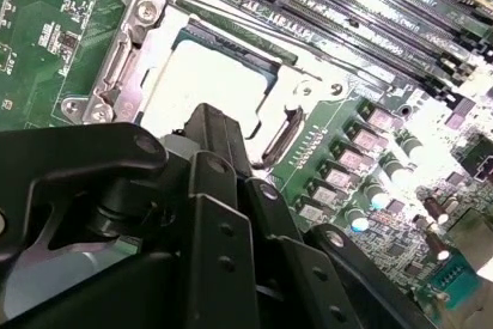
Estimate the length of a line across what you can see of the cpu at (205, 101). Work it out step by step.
Real size ≈ 4.4 cm
Edge pixels: (158, 78), (254, 126)
Size in the image = √((254 - 158)² + (126 - 78)²) = 107 px
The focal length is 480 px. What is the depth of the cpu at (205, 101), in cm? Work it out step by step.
Depth = focal length · real size / size in the image = 480 · 4.4 / 107 = 19.7 cm
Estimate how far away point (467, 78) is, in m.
0.17
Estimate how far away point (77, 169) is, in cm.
9.3
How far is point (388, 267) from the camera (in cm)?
23.9
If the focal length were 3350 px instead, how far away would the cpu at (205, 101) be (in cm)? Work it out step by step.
Depth = focal length · real size / size in the image = 3350 · 4.4 / 107 = 137.8 cm
